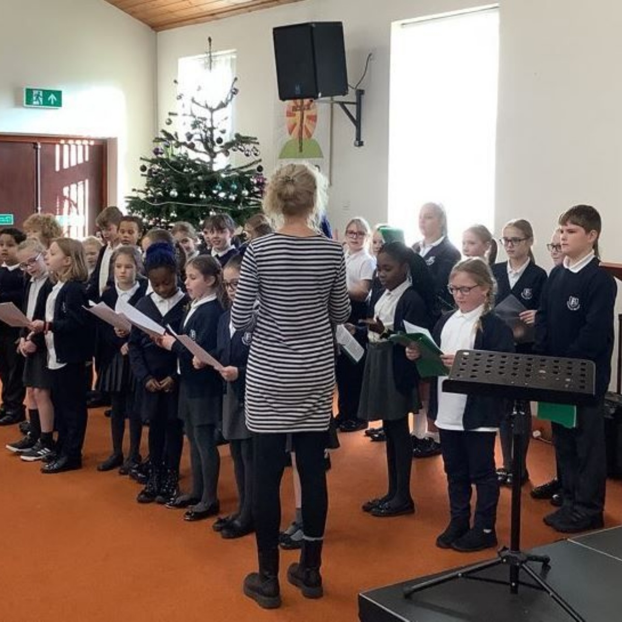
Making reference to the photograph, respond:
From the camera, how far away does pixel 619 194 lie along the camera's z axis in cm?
496

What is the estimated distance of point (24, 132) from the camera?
869cm

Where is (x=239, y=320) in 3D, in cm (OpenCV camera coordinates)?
(-23, 3, 279)

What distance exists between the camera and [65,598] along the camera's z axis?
3.00m

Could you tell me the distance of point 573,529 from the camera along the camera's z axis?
365 centimetres

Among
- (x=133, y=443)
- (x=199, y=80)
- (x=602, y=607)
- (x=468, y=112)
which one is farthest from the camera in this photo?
(x=199, y=80)

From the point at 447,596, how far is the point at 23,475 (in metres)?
2.52

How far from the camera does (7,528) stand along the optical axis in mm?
3635

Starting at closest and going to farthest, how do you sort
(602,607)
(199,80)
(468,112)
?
1. (602,607)
2. (468,112)
3. (199,80)

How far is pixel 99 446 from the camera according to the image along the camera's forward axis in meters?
4.85

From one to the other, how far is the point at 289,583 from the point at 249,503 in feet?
1.77

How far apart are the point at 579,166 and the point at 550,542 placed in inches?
106

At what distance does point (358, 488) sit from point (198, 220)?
11.2 feet

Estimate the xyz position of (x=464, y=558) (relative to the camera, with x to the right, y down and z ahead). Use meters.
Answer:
(0.60, 0.97, 3.36)

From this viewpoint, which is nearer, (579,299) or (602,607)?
(602,607)

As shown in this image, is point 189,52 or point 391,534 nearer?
point 391,534

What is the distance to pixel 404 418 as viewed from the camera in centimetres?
375

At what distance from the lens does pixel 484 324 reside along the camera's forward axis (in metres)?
3.40

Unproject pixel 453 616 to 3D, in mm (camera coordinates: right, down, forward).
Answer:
(416, 893, 2504)

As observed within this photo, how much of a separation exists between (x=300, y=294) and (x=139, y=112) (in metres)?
7.32

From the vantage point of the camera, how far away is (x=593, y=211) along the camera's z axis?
11.7 ft

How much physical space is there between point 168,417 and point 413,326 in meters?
1.27

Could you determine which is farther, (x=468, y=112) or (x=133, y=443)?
(x=468, y=112)
